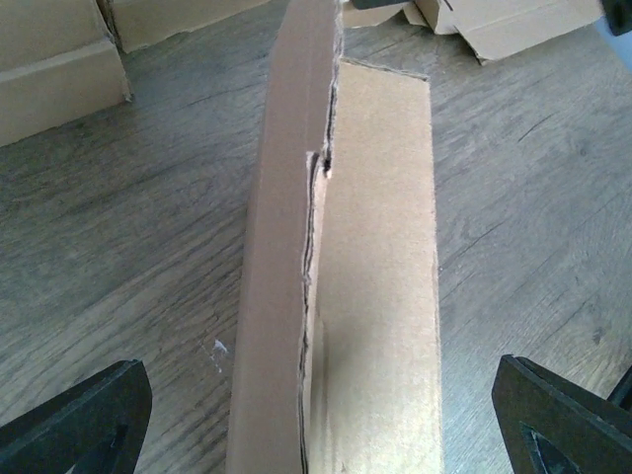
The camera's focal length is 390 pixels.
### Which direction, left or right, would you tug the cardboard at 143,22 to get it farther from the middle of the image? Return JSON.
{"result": "left"}

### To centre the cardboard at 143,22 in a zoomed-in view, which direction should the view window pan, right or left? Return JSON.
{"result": "left"}

